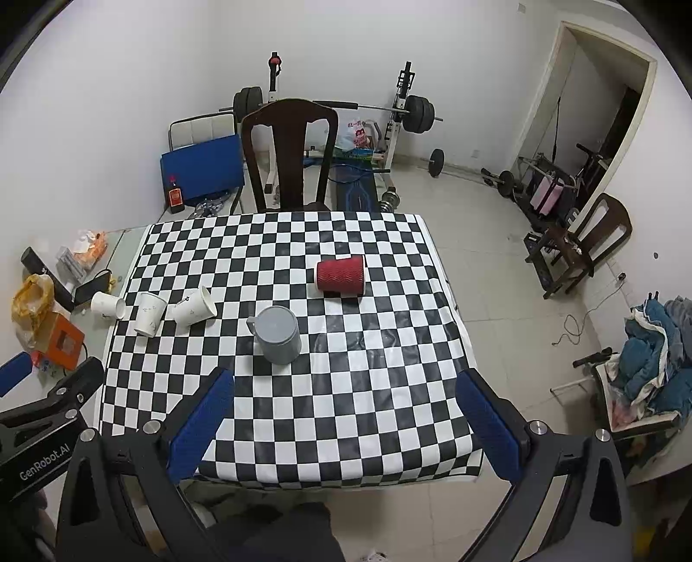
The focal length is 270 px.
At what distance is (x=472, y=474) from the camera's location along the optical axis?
0.41m

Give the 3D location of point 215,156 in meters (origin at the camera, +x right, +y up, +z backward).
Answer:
(-0.646, 0.691, -1.101)

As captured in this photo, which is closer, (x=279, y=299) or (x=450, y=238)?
(x=279, y=299)

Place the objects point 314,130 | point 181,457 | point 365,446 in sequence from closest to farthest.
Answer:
point 181,457
point 365,446
point 314,130

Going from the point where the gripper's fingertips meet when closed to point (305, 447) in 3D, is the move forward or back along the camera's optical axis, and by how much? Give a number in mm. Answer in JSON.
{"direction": "forward", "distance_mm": 287}

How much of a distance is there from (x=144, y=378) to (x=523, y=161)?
10.787 feet

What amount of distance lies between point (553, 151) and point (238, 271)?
3433 millimetres

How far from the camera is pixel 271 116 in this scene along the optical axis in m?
0.90

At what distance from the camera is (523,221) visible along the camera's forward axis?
7.095ft

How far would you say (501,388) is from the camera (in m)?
1.21

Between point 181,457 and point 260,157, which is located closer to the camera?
point 181,457

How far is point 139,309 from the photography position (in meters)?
0.46

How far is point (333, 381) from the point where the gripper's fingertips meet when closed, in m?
0.39

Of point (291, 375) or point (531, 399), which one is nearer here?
point (291, 375)

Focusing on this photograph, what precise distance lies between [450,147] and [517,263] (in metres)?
1.33

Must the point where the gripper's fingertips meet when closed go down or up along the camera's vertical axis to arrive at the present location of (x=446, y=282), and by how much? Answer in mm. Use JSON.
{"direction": "up", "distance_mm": 65}

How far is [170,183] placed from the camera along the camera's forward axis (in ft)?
3.54

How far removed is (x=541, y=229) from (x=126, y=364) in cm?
303.9

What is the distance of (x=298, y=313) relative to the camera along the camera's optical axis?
1.868 feet

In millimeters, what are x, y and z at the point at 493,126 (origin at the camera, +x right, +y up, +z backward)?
(1494, 1667, -1968)

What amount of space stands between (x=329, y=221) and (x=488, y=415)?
70.8 cm

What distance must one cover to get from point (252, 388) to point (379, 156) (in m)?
2.17

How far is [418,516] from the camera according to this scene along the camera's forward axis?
0.82 meters

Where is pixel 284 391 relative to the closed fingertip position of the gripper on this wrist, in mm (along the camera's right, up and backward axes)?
(-113, -148, -343)

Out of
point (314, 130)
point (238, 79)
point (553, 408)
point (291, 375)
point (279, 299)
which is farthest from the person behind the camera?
point (314, 130)

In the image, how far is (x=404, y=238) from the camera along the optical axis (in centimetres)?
73.3

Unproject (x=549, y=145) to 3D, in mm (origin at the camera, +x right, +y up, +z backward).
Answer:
(2328, 1673, -1982)
